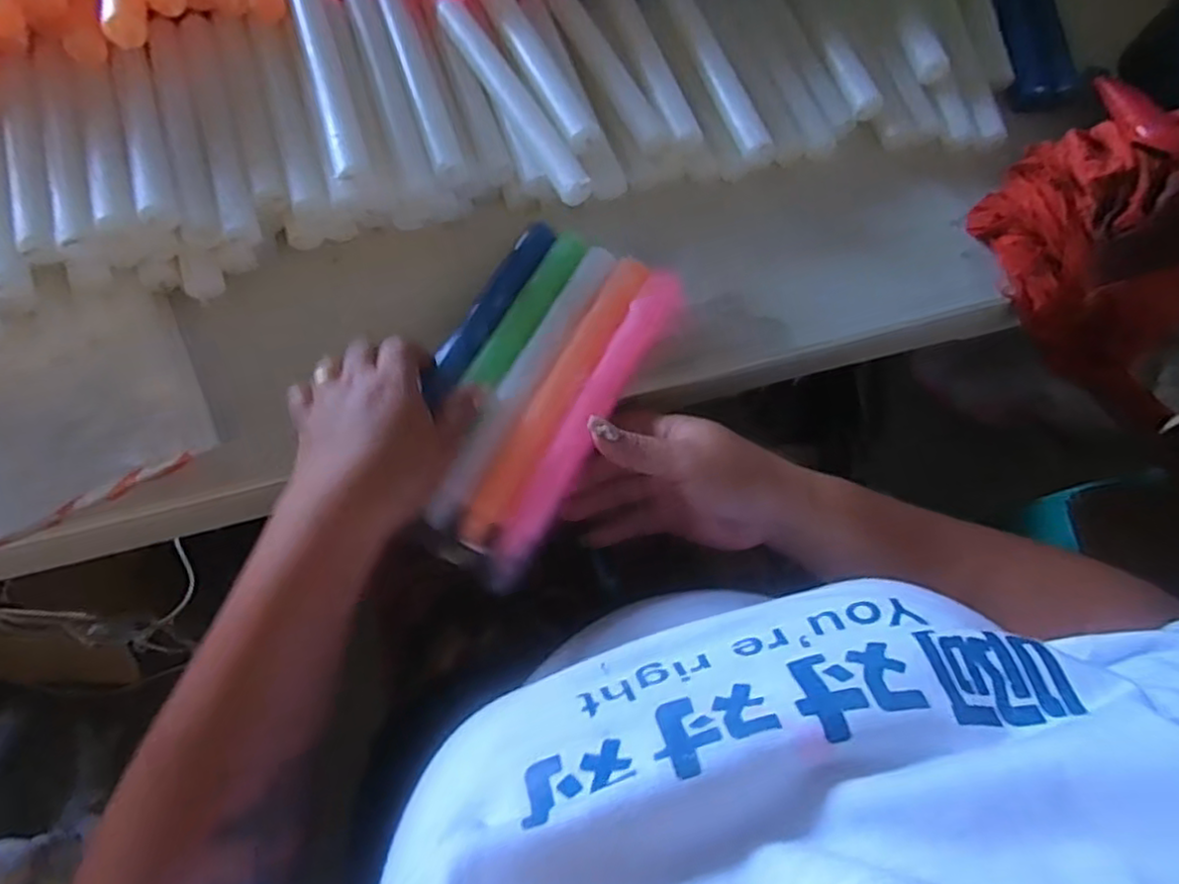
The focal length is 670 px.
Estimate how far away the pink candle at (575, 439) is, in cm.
41.2
